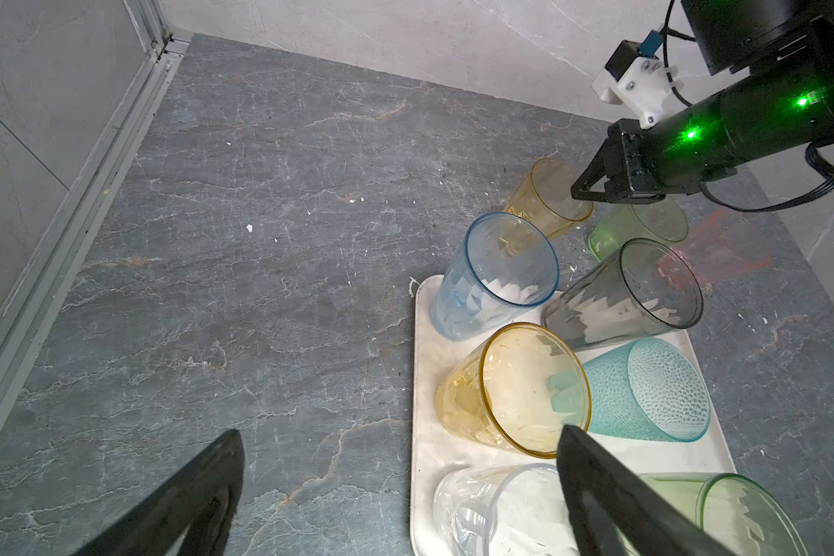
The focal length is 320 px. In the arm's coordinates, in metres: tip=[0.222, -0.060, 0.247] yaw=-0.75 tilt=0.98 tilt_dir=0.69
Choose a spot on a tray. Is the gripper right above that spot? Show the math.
Tray: at (441, 452)
Where the gripper would land: (351, 454)
Gap right in the image ≈ 0.089 m
Gap up in the image ≈ 0.000 m
Image right, in the arm's axes = (cos(yaw), sin(yaw)) = (cos(-0.75), sin(-0.75)) = (0.732, -0.682)
Image up, in the arm's axes = (-sin(yaw), cos(yaw)) = (0.682, 0.732)
Move = gap right · image right + gap up · image up = 0.089 · (0.732, -0.682) + 0.000 · (0.682, 0.732) = (0.065, -0.061) m
Target = tip + move = (0.222, -0.060) + (0.065, -0.061) = (0.287, -0.121) m
Length of the move = √(0.065² + (-0.061)²) = 0.089 m
Lined up (within 0.02 m)? 0.089 ≥ 0.02, so no
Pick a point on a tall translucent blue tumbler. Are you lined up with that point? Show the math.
Tall translucent blue tumbler: at (514, 252)
Where the gripper would land: (351, 454)
Gap right in the image ≈ 0.137 m
Gap up in the image ≈ 0.155 m
Image right, in the arm's axes = (cos(yaw), sin(yaw)) = (cos(-0.75), sin(-0.75)) = (0.732, -0.682)
Image up, in the arm's axes = (-sin(yaw), cos(yaw)) = (0.682, 0.732)
Move = gap right · image right + gap up · image up = 0.137 · (0.732, -0.682) + 0.155 · (0.682, 0.732) = (0.206, 0.020) m
Target = tip + move = (0.222, -0.060) + (0.206, 0.020) = (0.428, -0.040) m
Length of the move = √(0.206² + 0.020²) = 0.207 m
Lined up (within 0.02 m)? 0.207 ≥ 0.02, so no
